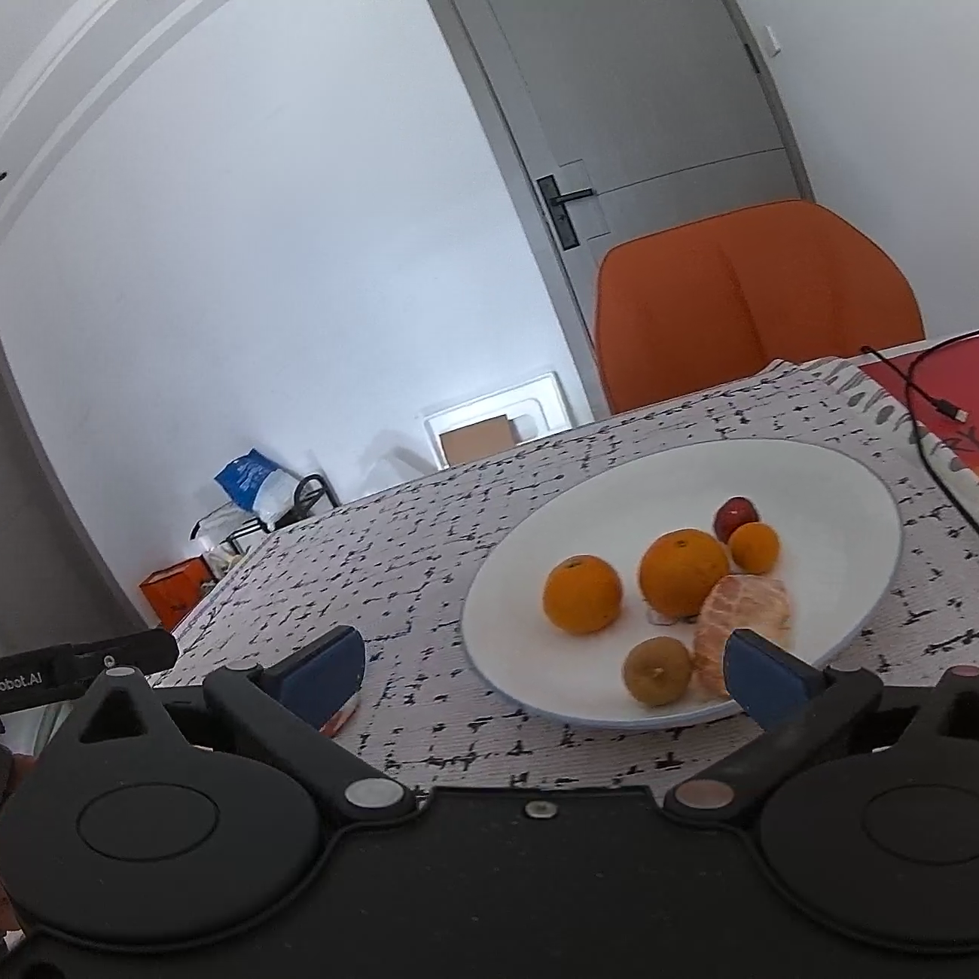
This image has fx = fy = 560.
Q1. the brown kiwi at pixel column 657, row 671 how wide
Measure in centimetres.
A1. About 2.6 centimetres

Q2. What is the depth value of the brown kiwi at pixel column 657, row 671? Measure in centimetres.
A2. About 19.7 centimetres

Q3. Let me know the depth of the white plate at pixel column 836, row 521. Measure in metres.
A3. About 0.237 metres

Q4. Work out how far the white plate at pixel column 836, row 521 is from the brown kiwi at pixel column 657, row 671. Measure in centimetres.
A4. About 11.6 centimetres

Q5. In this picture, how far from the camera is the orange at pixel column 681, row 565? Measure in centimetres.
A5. About 23.4 centimetres

